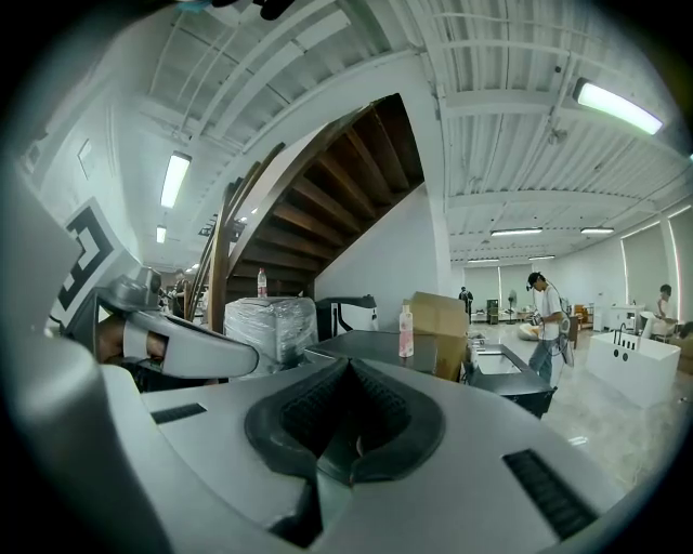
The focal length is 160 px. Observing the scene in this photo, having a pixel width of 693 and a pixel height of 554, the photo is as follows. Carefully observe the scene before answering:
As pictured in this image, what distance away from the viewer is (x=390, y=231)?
2.015 meters

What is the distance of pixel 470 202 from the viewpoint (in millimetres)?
2082

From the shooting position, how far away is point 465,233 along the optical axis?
3.524 metres

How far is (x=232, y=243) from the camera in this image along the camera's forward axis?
5.122ft

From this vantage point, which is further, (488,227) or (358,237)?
(488,227)

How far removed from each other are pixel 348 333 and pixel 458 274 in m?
5.706

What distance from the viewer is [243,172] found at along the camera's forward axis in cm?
135.3

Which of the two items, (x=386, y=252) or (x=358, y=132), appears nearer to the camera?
(x=358, y=132)

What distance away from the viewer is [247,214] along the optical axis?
1.566 metres

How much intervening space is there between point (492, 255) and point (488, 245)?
509 millimetres

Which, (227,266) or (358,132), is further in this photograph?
(227,266)

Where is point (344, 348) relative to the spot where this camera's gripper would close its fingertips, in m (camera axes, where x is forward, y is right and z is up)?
(0.658, -0.018, -0.289)

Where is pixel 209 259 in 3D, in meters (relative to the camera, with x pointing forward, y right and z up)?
(1.637, -1.715, 0.245)

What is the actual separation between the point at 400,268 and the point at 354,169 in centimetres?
121.4

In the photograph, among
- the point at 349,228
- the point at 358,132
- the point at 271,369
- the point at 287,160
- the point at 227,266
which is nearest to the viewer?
the point at 271,369

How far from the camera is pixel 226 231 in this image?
1.454 m

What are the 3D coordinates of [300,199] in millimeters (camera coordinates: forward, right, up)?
(1308, -429, 691)

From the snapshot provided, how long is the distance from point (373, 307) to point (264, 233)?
1324mm

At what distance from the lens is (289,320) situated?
1031mm

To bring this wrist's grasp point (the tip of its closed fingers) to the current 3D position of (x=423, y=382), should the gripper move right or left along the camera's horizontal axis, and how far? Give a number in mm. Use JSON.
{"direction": "right", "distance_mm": 41}

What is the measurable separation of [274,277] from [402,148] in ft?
6.743

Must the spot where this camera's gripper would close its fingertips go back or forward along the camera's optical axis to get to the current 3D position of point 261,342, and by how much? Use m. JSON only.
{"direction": "forward", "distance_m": 0.828}

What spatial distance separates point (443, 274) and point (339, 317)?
1414 mm

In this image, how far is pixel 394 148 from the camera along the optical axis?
136.2 centimetres

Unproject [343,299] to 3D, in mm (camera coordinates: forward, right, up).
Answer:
(1698, -64, -211)

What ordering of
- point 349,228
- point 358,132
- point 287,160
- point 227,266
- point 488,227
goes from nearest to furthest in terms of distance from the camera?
point 358,132, point 287,160, point 227,266, point 349,228, point 488,227

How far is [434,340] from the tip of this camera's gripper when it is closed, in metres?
0.914
